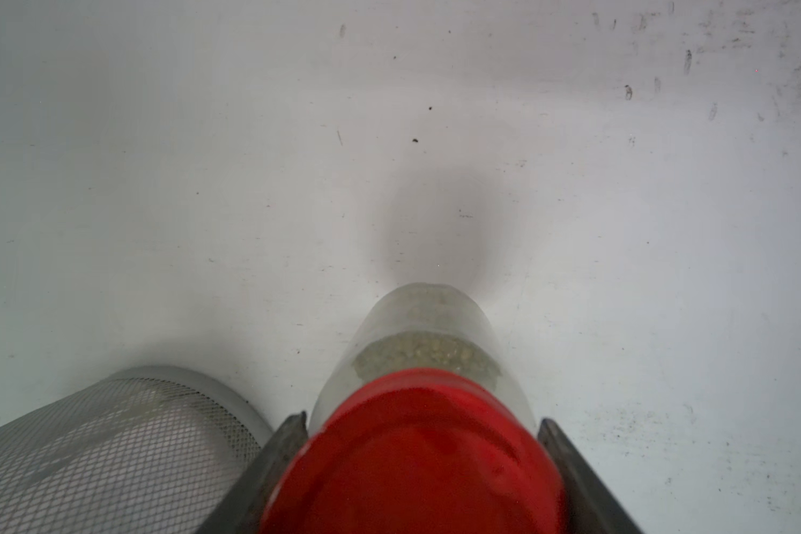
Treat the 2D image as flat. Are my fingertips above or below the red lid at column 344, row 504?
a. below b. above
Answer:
b. above
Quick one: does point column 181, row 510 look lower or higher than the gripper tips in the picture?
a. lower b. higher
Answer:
a. lower
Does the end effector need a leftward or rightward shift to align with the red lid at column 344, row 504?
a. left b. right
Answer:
a. left
